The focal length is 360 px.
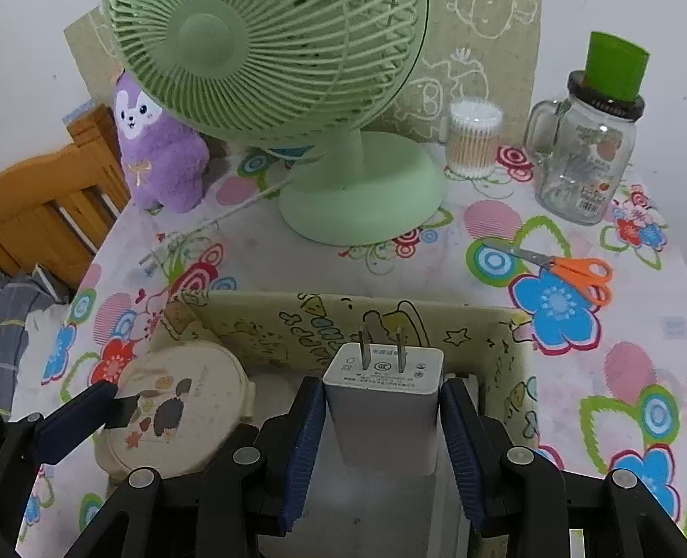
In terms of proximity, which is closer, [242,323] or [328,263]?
[242,323]

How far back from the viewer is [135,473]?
6.6 centimetres

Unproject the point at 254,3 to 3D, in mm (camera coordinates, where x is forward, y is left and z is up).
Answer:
(127, 45, 128)

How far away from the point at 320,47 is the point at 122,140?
33.1 cm

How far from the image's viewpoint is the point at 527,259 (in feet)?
0.928

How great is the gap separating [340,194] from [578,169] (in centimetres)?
22.5

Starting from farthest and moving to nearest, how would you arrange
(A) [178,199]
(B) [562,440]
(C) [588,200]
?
(A) [178,199]
(C) [588,200]
(B) [562,440]

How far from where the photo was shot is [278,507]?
65 mm

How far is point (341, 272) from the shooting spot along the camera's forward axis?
308 mm

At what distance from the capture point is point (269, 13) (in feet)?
0.430

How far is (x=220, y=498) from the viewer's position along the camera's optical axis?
62 millimetres

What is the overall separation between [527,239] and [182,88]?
12.00 inches

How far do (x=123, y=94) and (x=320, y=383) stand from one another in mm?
421

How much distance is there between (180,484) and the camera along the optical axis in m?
0.070

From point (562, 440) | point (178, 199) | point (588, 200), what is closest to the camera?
point (562, 440)

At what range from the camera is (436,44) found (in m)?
0.315

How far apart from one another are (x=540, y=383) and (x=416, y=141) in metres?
0.320

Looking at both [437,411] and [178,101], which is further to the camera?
[178,101]

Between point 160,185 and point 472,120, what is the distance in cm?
34.9

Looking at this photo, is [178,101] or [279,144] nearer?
[178,101]

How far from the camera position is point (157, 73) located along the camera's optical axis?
179mm

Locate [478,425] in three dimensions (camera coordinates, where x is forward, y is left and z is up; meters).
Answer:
(0.085, -0.036, -0.040)

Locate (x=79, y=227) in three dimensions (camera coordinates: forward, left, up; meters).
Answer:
(0.584, 0.549, 0.113)
